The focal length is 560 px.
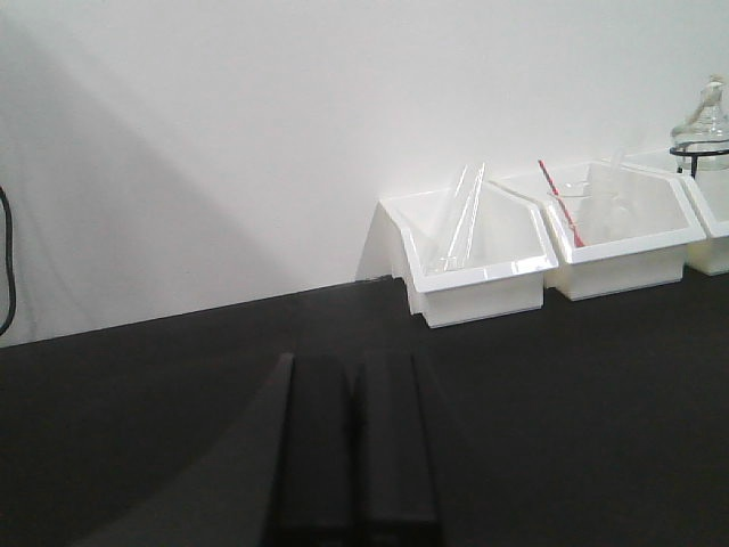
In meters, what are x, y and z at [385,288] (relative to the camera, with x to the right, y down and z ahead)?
(0.046, 0.055, 0.755)

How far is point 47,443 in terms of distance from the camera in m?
0.526

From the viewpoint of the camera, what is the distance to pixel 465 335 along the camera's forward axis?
585 mm

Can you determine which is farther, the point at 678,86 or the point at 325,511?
the point at 678,86

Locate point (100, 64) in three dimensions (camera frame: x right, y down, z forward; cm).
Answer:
(-31.2, -22.9, 70.4)

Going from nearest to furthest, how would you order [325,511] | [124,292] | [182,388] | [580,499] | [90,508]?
[325,511], [580,499], [90,508], [182,388], [124,292]

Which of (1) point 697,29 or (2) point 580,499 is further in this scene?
(1) point 697,29

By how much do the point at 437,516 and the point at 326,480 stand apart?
0.018 metres

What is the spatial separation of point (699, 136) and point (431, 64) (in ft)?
1.084

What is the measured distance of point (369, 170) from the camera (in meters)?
0.769

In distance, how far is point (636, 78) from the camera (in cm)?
77.1

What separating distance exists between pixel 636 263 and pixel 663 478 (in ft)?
0.988

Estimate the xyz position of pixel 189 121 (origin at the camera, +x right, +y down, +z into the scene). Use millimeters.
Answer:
(-210, -165, 732)

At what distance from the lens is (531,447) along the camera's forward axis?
407 mm

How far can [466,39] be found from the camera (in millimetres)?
736

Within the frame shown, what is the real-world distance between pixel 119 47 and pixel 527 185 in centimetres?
56.3

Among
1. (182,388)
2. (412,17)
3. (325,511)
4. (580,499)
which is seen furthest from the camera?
(412,17)

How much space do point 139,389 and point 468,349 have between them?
1.133ft

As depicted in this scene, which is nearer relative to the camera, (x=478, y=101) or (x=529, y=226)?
(x=529, y=226)

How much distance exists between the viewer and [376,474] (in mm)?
78

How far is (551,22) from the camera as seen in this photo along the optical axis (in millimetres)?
740

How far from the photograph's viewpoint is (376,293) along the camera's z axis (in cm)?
74.6

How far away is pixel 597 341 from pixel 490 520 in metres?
0.514
